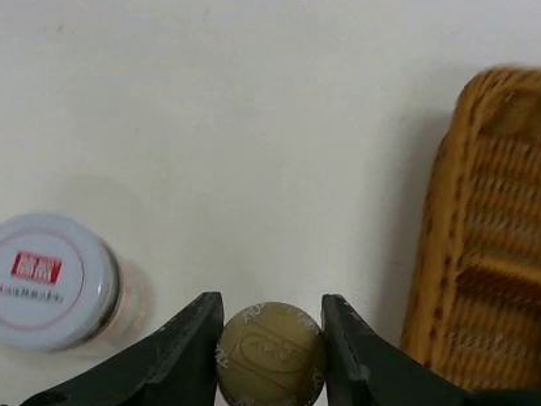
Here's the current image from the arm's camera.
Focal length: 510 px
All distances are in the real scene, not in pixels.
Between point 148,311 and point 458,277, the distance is 18.5 centimetres.
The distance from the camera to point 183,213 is 33.2 centimetres.
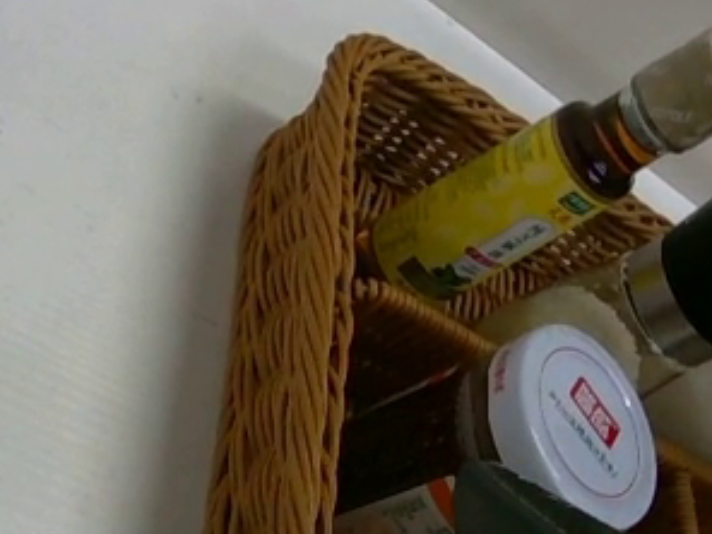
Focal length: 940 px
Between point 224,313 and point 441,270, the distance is 8.3 centimetres.
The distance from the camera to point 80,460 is 27.3 centimetres.
